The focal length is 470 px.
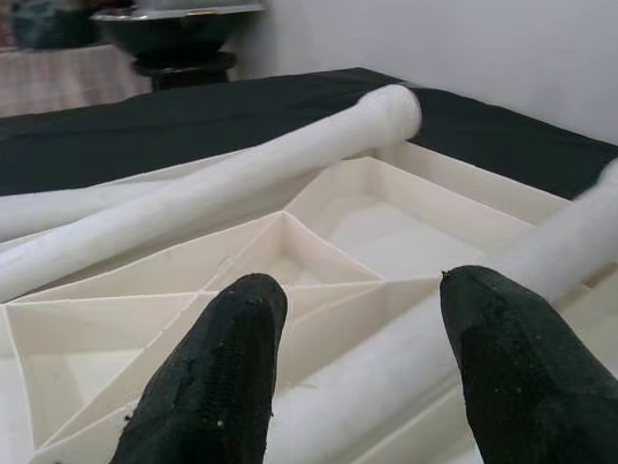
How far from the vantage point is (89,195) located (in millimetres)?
321

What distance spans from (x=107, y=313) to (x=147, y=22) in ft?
3.091

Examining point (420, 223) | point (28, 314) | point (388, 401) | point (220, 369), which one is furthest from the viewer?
point (420, 223)

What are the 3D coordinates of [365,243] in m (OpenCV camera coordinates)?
(0.037, 0.008, 0.307)

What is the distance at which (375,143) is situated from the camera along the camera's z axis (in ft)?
1.283

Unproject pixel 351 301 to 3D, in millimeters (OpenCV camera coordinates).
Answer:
(21, 34, 229)

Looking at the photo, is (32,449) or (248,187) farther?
(248,187)

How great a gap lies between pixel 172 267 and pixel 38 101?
118.6cm

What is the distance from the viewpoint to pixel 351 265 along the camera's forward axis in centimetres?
26.4

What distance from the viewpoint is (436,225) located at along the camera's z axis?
0.328 meters

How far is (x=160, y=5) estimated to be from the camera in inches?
39.59

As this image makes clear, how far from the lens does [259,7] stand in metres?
1.095

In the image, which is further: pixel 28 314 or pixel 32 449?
pixel 28 314

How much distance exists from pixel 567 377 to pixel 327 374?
4.76 inches

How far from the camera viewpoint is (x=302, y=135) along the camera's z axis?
14.27 inches

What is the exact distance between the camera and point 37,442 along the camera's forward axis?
0.174 meters

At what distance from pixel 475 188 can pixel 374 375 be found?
0.242 metres

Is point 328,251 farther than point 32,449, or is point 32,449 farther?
point 328,251

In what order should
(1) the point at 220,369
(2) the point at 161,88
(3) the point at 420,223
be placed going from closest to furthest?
(1) the point at 220,369 → (3) the point at 420,223 → (2) the point at 161,88

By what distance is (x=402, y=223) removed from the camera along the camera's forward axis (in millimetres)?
332

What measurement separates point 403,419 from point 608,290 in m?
0.135

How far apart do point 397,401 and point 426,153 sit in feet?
0.940

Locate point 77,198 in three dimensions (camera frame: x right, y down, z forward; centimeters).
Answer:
(-15.3, -2.2, 31.7)
